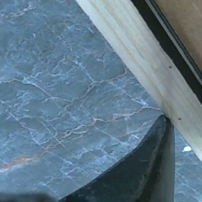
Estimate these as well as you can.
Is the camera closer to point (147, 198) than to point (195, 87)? Yes.
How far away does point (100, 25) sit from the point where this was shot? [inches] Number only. 5.6
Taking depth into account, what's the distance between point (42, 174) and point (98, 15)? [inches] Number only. 4.4
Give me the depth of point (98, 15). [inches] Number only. 5.5
